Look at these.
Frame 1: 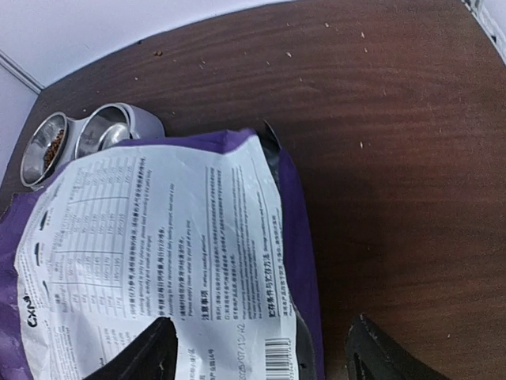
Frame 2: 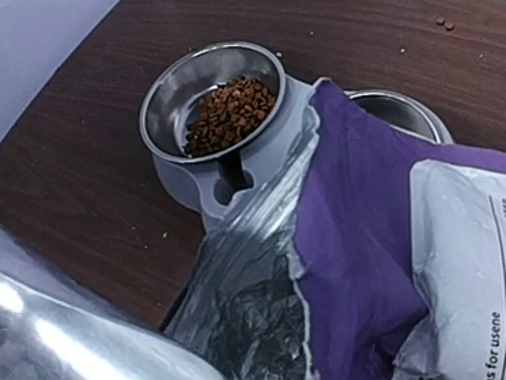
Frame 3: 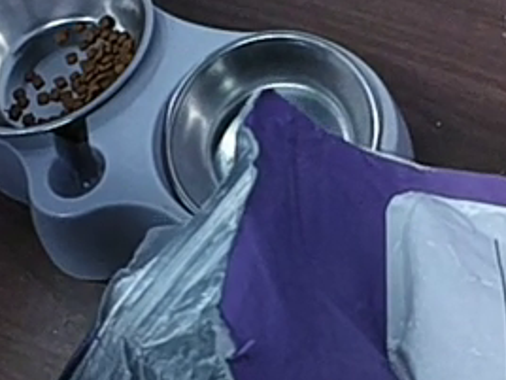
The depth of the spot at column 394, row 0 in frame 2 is 19.9 inches.
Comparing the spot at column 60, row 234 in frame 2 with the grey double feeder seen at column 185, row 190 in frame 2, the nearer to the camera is the grey double feeder seen at column 185, row 190 in frame 2.
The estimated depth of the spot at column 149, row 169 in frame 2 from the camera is 18.8 inches.
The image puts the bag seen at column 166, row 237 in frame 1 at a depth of 6.4 inches.
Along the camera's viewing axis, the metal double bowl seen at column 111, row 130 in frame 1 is 13.9 inches out.
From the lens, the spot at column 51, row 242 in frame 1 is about 5.9 inches away.
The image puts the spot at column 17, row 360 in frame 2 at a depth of 4.4 inches.
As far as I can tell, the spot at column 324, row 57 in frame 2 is 19.0 inches from the camera.
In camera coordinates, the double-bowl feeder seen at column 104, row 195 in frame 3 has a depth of 12.8 inches.
